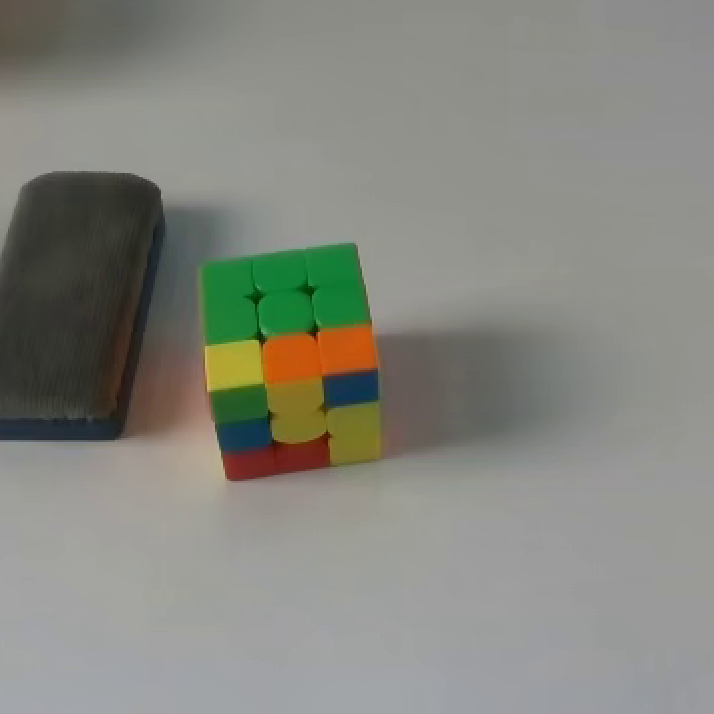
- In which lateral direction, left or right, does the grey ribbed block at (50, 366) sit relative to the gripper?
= left
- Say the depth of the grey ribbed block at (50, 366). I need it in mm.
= 414
